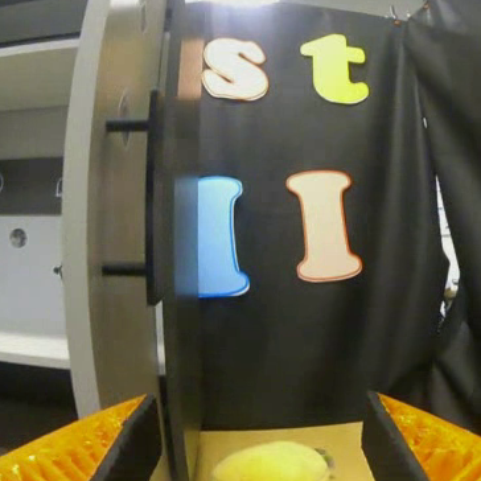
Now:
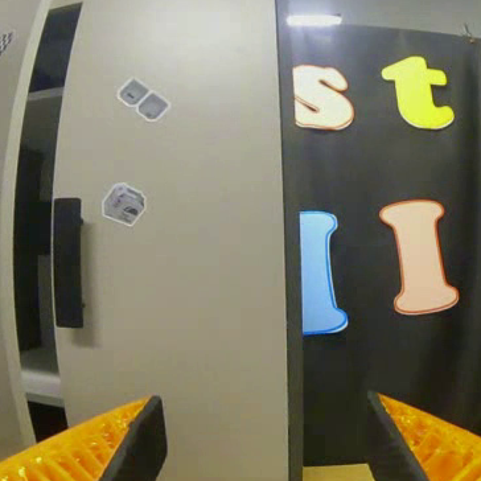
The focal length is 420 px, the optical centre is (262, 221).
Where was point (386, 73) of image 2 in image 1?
[305, 49]
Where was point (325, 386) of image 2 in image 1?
[223, 349]
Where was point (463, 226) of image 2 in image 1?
[370, 198]
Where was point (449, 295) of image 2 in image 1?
[353, 264]
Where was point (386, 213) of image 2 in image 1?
[293, 182]
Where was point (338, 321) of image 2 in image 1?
[239, 285]
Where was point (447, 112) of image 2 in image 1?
[362, 89]
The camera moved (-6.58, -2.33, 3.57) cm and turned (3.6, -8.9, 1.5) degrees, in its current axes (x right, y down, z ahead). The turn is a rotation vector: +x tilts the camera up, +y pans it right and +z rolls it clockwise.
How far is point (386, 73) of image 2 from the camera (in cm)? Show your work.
Same point in image 1: (305, 49)
Lens distortion: too large to triangulate
Depth by eye ≈ 105.6 cm
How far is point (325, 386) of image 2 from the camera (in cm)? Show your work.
Same point in image 1: (223, 349)
Lens distortion: too large to triangulate
Depth by eye ≈ 87.6 cm
